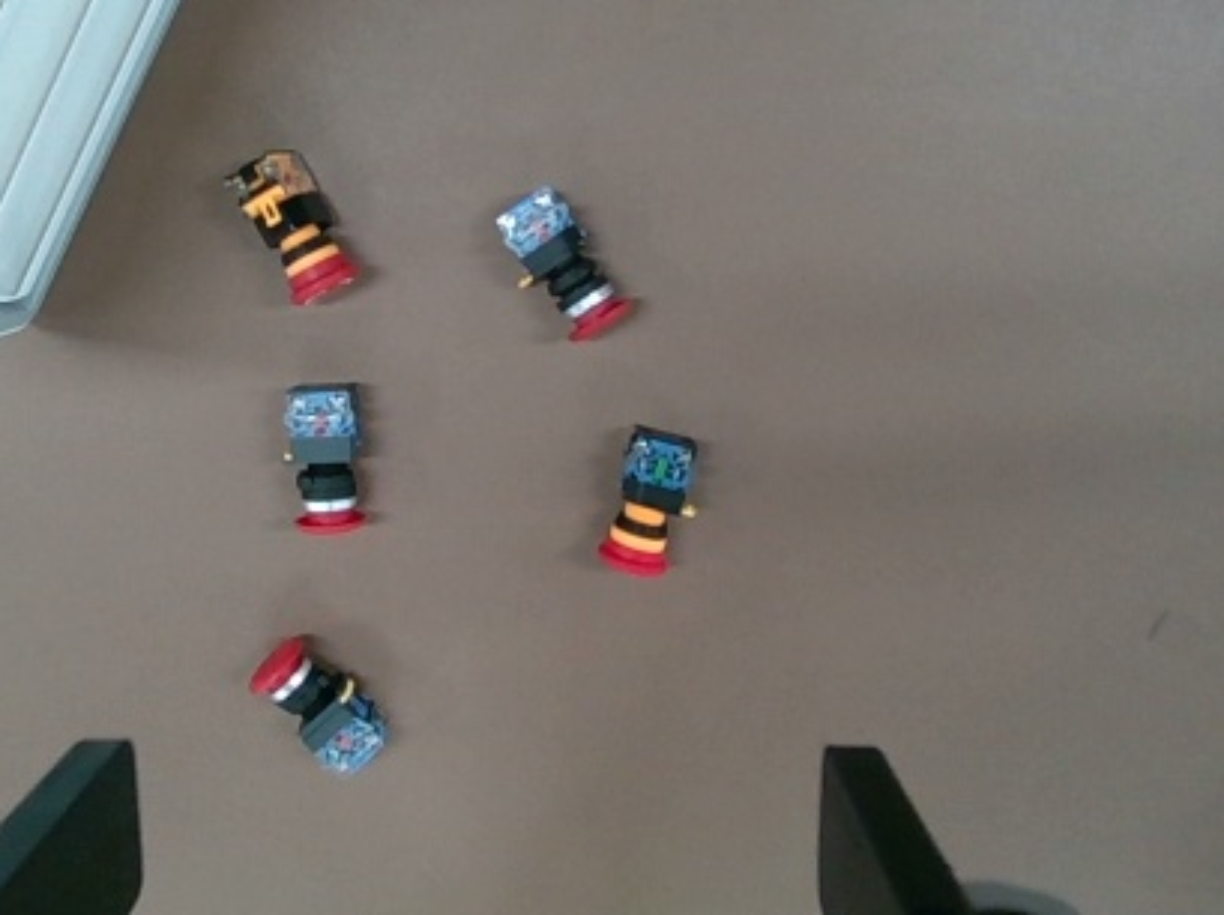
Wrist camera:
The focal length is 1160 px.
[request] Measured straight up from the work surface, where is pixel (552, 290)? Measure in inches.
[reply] 1.0 inches
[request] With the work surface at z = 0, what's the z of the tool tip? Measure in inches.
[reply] 18.3 inches
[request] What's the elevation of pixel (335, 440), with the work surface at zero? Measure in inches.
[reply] 1.0 inches
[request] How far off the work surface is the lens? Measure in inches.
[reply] 24.2 inches
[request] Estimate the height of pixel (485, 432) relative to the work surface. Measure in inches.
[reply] 0.0 inches
